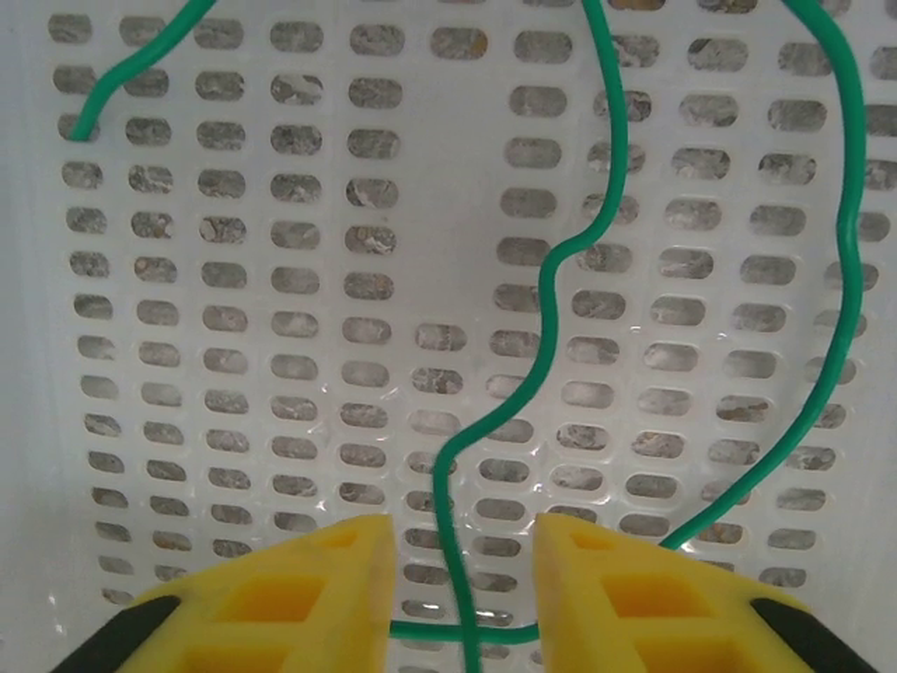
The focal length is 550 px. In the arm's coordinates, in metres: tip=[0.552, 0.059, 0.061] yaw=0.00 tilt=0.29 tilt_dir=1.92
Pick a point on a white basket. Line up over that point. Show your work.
White basket: pixel (107, 515)
Spot straight below the gripper: (476, 474)
Gap right in the image ≈ -0.091 m
Gap up in the image ≈ -0.016 m
Image right, in the arm's axes = (cos(yaw), sin(yaw)) = (cos(0.00), sin(0.00)) = (1.000, 0.000)
Image up, in the arm's axes = (-sin(yaw), cos(yaw)) = (0.000, 1.000)
Move = gap right · image right + gap up · image up = -0.091 · (1.000, 0.000) + (-0.016) · (0.000, 1.000) = (-0.091, -0.016) m
Goal = tip + move = (0.552, 0.059) + (-0.091, -0.016) = (0.461, 0.043) m
Length of the move = √((-0.091)² + (-0.016)²) = 0.092 m
Lined up before moving (within 0.02 m)? 0.092 ≥ 0.02, so no
